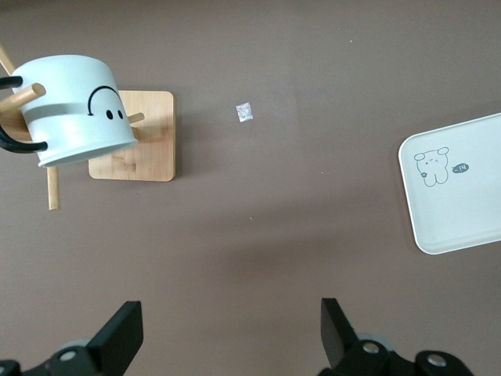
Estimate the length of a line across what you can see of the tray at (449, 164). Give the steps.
True size ≈ 21.7 cm
Edges: (447, 127), (471, 246)
Size in the image = √((471 - 447)² + (246 - 127)²) = 121 px
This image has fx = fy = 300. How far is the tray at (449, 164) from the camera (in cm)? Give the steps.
Depth = focal length · true size / size in the image = 300 · 21.7 / 121 = 53.8 cm
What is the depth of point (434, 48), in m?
0.506
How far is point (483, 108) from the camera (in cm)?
51.3
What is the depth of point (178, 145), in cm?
55.2
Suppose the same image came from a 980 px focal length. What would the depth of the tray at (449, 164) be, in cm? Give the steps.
Depth = focal length · true size / size in the image = 980 · 21.7 / 121 = 175.8 cm
